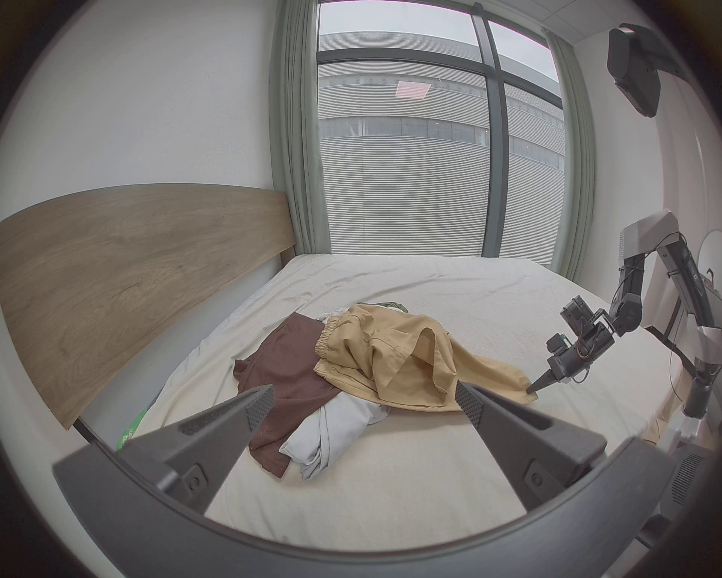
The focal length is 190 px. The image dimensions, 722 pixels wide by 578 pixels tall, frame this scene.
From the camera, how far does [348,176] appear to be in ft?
4.376

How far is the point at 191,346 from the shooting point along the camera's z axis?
0.492 meters

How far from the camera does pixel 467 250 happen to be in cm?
152.6

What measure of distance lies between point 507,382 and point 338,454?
358 millimetres

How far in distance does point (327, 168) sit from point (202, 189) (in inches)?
39.91

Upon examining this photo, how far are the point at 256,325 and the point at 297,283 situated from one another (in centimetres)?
35.3

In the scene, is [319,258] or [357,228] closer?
[319,258]

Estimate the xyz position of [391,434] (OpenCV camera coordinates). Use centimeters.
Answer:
(5.4, 25.7, 29.2)

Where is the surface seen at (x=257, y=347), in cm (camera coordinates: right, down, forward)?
(-27.6, 15.4, 46.9)

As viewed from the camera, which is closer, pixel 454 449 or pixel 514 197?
pixel 454 449

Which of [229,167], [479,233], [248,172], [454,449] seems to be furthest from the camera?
[479,233]

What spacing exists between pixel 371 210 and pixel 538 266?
1379 millimetres

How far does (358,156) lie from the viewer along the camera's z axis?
1.275 meters

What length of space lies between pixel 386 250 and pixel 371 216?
0.292 meters

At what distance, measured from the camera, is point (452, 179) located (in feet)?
4.305

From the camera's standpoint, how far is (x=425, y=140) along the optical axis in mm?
1205

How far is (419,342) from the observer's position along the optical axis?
363 millimetres

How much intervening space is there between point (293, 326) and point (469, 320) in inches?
22.07

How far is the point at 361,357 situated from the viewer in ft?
1.151

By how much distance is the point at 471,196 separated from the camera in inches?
53.38

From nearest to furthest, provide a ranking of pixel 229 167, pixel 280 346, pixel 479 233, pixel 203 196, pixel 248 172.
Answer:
pixel 280 346 < pixel 203 196 < pixel 229 167 < pixel 248 172 < pixel 479 233

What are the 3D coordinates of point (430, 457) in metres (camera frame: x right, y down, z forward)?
(0.115, 0.276, 0.246)

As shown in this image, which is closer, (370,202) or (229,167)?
(229,167)
